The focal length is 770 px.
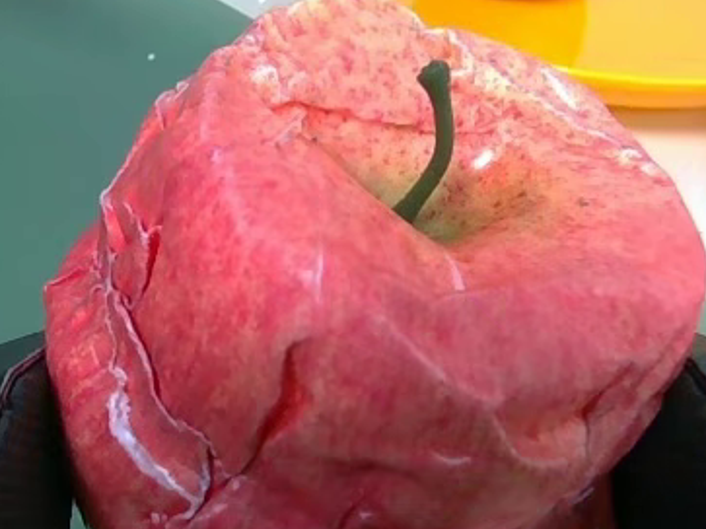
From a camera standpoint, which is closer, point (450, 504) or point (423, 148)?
point (450, 504)

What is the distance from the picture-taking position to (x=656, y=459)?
81 millimetres

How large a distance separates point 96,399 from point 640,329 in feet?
0.161

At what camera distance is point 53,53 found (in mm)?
230

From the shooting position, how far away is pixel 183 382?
0.064 metres

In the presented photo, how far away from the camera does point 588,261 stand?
70 mm

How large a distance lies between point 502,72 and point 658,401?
4.0 cm

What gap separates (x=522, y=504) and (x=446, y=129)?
0.039 metres

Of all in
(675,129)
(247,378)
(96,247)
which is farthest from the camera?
(675,129)

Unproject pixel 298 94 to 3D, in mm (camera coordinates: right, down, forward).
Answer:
(-6, -17, 80)

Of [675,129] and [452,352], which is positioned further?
[675,129]

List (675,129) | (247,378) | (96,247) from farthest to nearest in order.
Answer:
(675,129)
(96,247)
(247,378)

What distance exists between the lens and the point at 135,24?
0.247 m

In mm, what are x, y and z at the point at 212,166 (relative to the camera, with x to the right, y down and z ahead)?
(-12, -8, 65)

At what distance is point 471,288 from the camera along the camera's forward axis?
0.064 metres

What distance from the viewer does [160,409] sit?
0.218 ft

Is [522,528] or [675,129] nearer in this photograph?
[522,528]

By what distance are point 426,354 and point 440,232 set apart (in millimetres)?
30

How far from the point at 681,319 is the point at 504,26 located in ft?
0.690

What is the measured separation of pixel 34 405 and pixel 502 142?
57mm

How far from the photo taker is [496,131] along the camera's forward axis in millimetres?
89

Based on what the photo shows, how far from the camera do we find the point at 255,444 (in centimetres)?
6.2

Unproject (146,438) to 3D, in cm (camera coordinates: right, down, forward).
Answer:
(-1.9, 1.6, 6.8)
